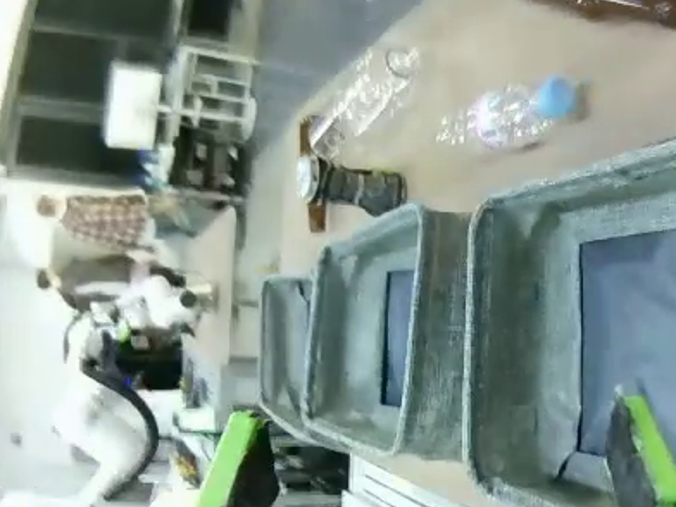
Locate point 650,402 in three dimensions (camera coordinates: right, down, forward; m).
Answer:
(0.208, 0.102, 0.376)

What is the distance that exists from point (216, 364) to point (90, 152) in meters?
4.086

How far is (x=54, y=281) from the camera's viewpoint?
16.114ft

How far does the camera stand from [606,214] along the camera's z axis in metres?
0.421

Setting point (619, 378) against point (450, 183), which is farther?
point (450, 183)

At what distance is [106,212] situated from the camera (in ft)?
16.079

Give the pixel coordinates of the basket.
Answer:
[663,173]

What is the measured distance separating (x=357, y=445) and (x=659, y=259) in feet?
1.078

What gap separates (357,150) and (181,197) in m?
4.552

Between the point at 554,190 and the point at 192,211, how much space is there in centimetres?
498.5

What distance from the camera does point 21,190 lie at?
5.443m

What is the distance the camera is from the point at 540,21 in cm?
53.3

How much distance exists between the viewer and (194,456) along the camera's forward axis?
2.420 meters

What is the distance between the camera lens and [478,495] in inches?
22.26

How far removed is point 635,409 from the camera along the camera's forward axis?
0.121 metres

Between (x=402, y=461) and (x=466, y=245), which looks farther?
(x=402, y=461)

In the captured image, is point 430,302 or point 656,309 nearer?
point 656,309

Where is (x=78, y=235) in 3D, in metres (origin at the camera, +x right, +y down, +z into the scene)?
(-2.167, -0.147, 4.915)
